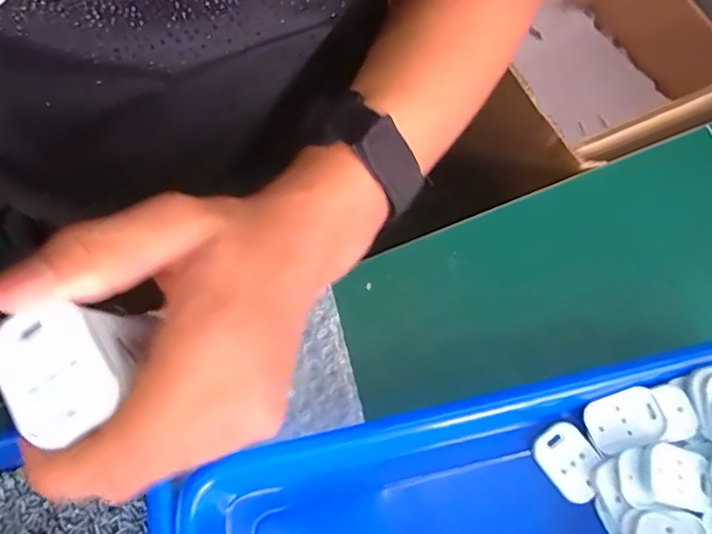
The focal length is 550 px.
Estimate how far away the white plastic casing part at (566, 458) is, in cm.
30.5
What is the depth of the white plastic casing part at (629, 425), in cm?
30.3
